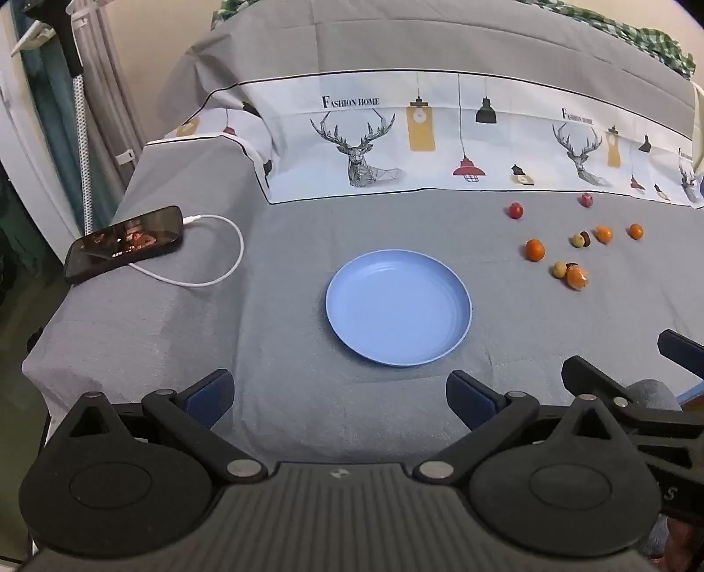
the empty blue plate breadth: 197 millimetres
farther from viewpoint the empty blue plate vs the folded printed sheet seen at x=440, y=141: The folded printed sheet
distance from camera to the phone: 311 millimetres
